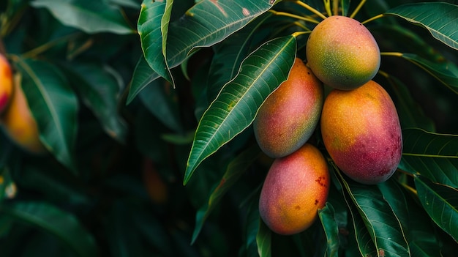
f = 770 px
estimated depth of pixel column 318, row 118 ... 0.846 m
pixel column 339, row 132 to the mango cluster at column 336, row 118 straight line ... 0.015 m
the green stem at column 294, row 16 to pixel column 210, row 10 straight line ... 0.109 m
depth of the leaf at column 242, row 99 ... 0.783 m
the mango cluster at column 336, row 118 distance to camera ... 0.813 m
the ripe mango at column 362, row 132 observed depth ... 0.800 m
